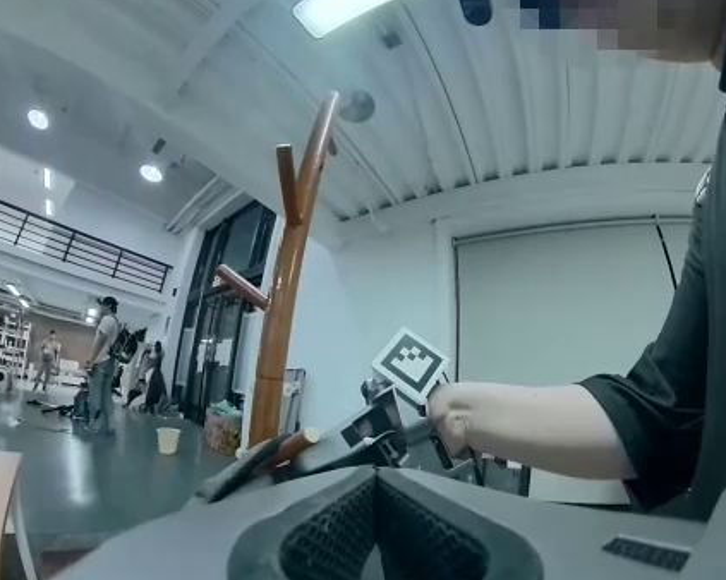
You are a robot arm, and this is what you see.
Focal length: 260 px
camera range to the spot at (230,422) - 2.426 m
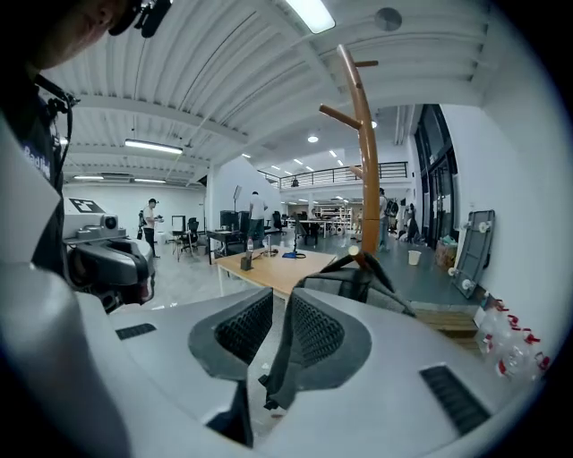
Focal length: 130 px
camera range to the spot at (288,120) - 1.837 m
